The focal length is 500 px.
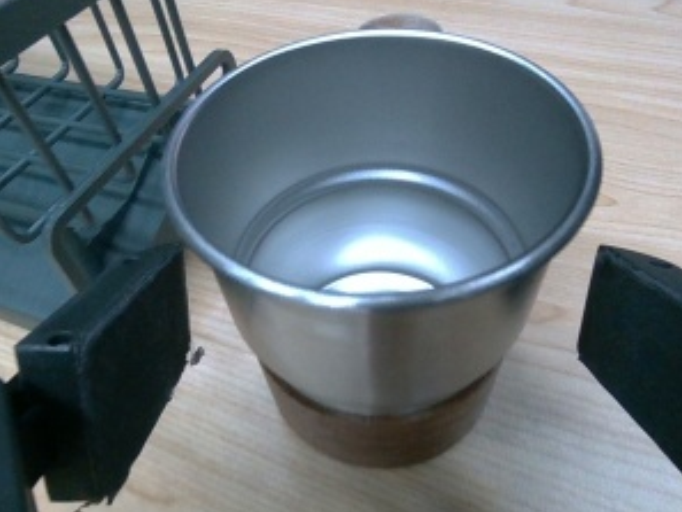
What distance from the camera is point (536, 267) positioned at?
0.070 meters

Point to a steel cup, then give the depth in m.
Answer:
(382,237), 0.146 m

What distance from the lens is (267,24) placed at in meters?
0.308

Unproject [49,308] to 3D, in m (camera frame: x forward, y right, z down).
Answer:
(0.158, -0.094, 0.017)

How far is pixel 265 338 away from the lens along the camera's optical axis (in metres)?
0.088

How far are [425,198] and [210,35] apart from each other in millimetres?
231

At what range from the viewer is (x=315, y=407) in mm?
112

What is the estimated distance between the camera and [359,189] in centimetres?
14.1

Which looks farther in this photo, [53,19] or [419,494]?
[419,494]

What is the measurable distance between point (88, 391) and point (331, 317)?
1.27 inches

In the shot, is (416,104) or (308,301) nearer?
(308,301)

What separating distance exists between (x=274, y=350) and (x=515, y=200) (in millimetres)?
67

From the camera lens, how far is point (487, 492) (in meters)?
0.128

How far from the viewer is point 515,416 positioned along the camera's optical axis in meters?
0.140

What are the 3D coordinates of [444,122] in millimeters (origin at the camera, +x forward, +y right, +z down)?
(125, 26, -33)

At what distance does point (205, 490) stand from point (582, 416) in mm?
104

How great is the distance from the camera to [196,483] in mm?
134
